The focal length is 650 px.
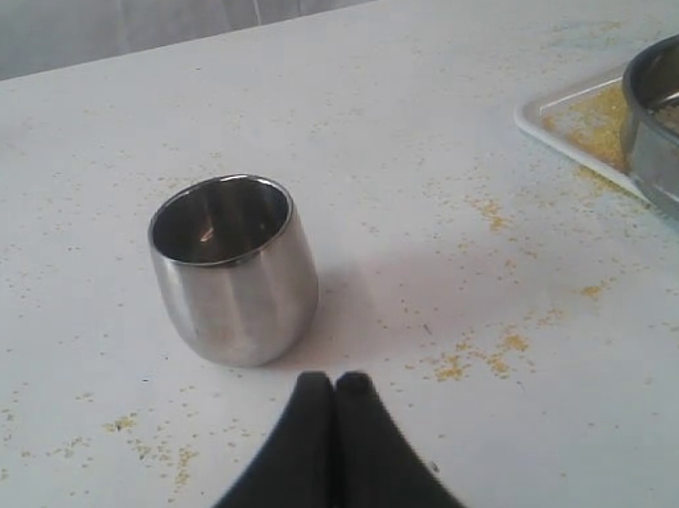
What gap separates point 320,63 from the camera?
58.9 cm

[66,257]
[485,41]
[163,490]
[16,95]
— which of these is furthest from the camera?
[16,95]

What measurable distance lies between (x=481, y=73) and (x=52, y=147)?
1.163 feet

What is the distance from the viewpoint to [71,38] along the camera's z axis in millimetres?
731

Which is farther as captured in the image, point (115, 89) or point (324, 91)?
point (115, 89)

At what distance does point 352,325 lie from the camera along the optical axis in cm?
33.2

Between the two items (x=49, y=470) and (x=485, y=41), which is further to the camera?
(x=485, y=41)

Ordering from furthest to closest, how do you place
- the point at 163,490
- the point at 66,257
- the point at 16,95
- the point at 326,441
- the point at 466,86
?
the point at 16,95 > the point at 466,86 > the point at 66,257 > the point at 163,490 > the point at 326,441

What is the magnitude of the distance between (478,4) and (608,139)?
277 millimetres

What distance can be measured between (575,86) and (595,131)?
6.5cm

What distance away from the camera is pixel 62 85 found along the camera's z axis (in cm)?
62.8

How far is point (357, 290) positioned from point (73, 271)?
0.178 m

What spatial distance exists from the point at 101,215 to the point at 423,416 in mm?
267

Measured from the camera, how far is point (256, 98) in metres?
0.550

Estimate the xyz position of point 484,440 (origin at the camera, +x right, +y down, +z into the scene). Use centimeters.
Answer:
(6.0, 7.7, 27.4)

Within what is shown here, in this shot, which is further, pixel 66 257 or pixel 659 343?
pixel 66 257

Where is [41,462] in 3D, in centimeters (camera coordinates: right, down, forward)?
(-13.4, 9.4, 29.3)

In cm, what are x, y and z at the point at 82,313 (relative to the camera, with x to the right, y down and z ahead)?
(-14.5, 3.3, 36.5)

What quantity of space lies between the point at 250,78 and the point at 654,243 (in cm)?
37.1

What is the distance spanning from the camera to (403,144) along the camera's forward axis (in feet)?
1.515

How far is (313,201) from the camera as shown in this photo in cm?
42.1

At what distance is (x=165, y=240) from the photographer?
0.964 ft

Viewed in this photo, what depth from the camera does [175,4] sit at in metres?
0.730
